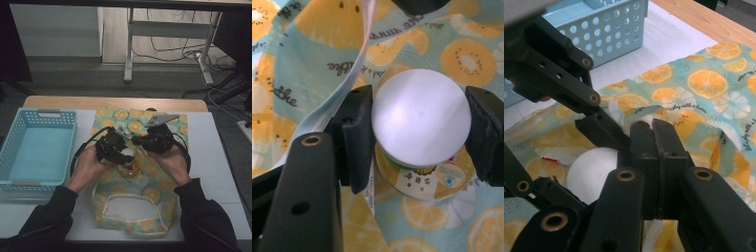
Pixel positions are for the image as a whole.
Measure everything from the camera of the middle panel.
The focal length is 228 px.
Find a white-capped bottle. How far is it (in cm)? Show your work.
Pixel: (420, 118)
Edges: (373, 118), (470, 118)
Size in the image = 470 - 373 = 97 px
Physical size ~ 3.7 cm
Distance from the camera = focal length * physical size / size in the image = 228 * 3.7 / 97 = 8.7 cm
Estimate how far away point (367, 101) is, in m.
0.091
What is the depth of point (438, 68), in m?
0.193
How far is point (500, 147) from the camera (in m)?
0.075
